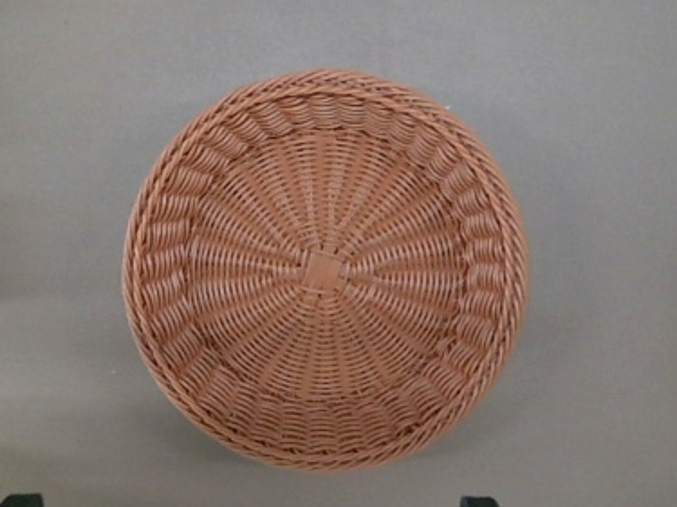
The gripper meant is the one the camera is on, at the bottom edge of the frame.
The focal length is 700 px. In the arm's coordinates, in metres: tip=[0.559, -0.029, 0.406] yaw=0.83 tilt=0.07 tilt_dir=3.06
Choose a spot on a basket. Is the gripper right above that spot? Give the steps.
Basket: at (325, 267)
Where the gripper would land: (314, 295)
Offset right in the picture ≈ 0.009 m
Offset up in the picture ≈ 0.022 m
Picture right, in the arm's axes = (cos(yaw), sin(yaw)) = (cos(0.83), sin(0.83)) = (0.675, 0.738)
Picture up, in the arm's axes = (-sin(yaw), cos(yaw)) = (-0.738, 0.675)
Move = offset right * picture right + offset up * picture up = 0.009 * (0.675, 0.738) + 0.022 * (-0.738, 0.675) = (-0.010, 0.021) m
Target = tip + move = (0.559, -0.029) + (-0.010, 0.021) = (0.549, -0.008) m
Length of the move = sqrt((-0.010)^2 + 0.021^2) = 0.023 m
Lined up (within 0.02 m)? 0.023 >= 0.02, so no
